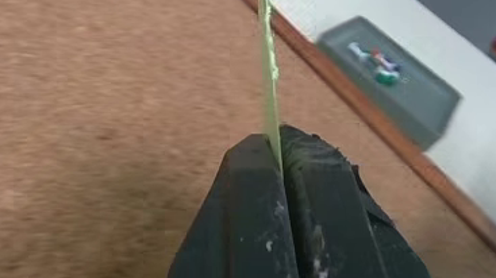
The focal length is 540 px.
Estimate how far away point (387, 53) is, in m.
0.385
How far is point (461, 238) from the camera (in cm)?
23.0
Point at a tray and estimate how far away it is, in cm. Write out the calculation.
Location: (406, 95)
Opposite edges: (341, 23), (445, 127)
Size in the image = √((445 − 341)² + (127 − 23)²) = 147 px
Physical size ≈ 9.9 cm
Distance from the camera = focal length × physical size ÷ size in the image = 540 × 9.9 ÷ 147 = 36.4 cm
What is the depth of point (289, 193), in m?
0.074
